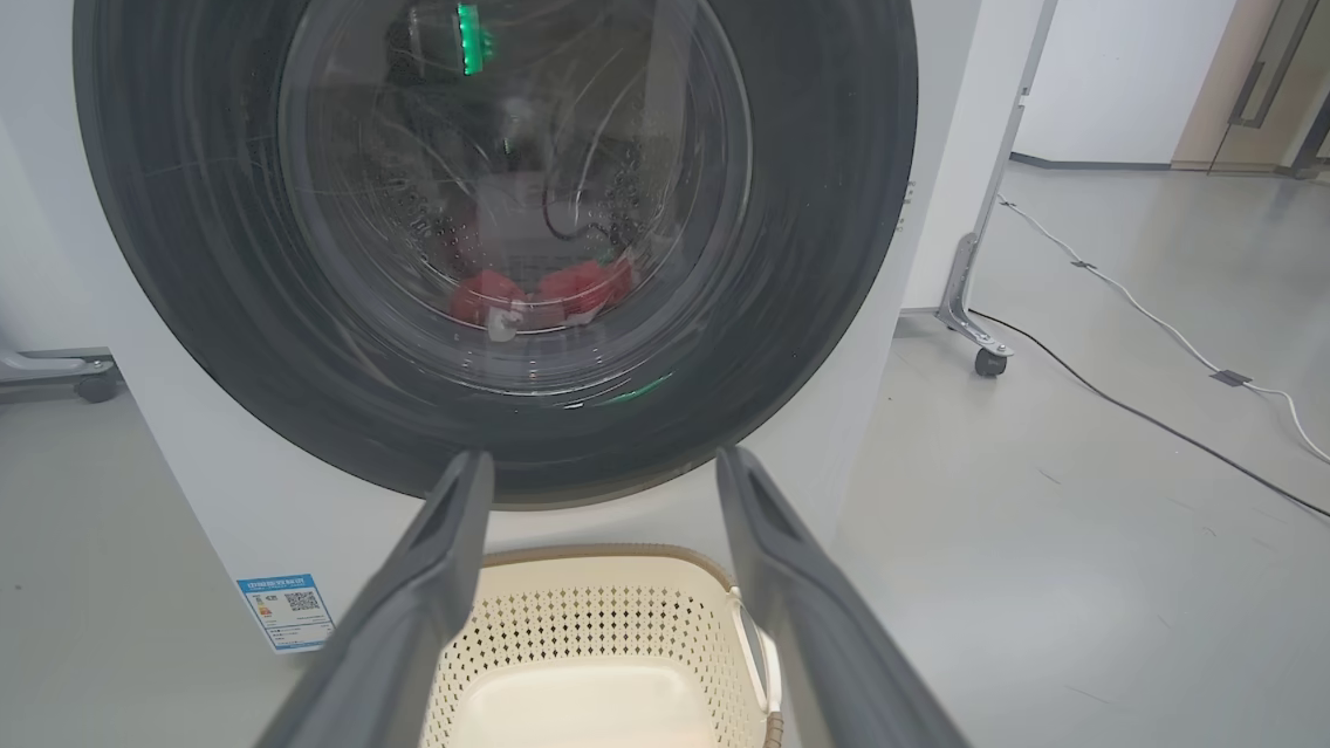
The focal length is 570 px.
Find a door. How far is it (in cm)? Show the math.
Position in the image: (196, 248)
Edges: (112, 230), (892, 230)
Apparent size = 892 - 112 = 780 px
True size ≈ 45.1 cm
Depth = focal length × true size / apparent size = 570 × 45.1 / 780 = 33.0 cm
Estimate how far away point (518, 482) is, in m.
0.432
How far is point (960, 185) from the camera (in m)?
1.012
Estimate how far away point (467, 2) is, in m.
0.333
